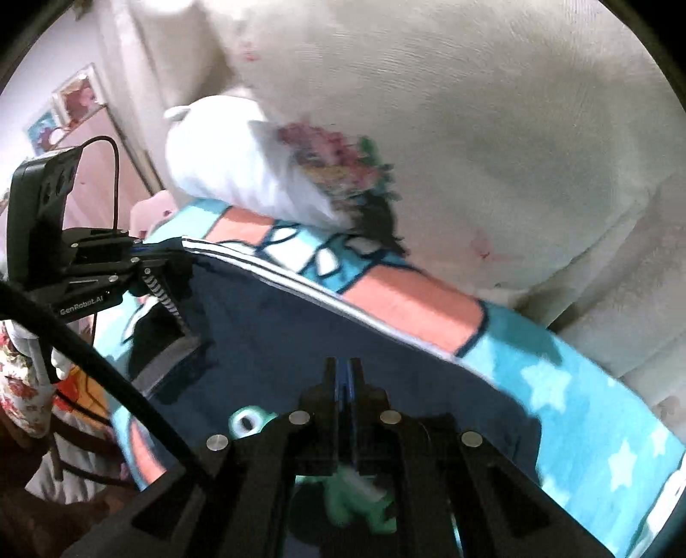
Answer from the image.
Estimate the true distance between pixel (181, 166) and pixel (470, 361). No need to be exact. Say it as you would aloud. fifty-two centimetres
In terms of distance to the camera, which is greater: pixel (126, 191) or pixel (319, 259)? pixel (126, 191)
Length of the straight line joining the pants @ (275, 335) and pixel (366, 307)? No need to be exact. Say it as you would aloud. nine centimetres
